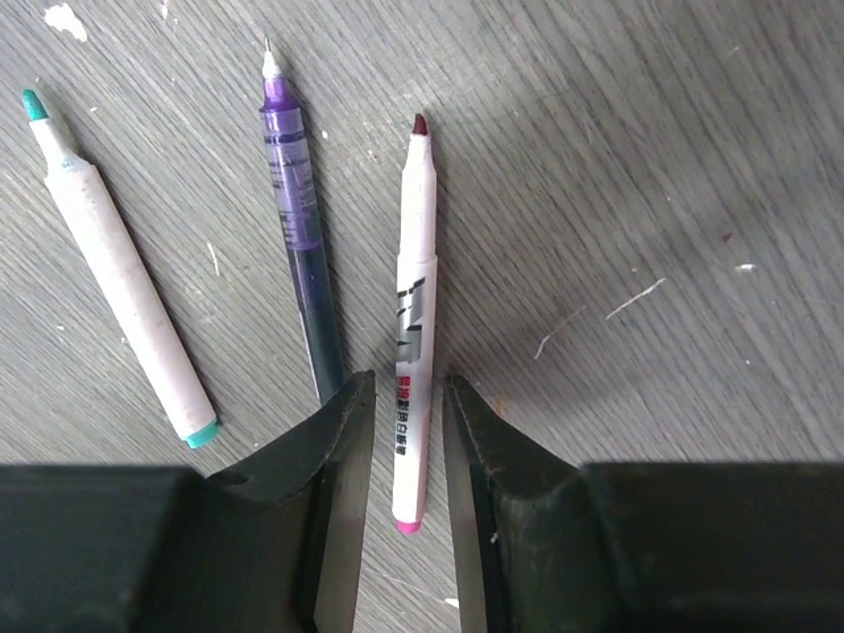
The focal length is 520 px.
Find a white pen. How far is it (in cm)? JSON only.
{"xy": [74, 183], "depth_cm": 13.5}
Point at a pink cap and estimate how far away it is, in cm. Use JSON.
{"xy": [405, 528], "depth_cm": 17.4}
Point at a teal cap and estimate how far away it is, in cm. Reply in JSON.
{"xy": [203, 435], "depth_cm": 17.2}
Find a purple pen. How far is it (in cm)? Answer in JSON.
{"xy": [285, 141], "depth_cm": 11.8}
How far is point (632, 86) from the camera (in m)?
0.106
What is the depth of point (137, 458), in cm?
19.9
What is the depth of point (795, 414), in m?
0.135
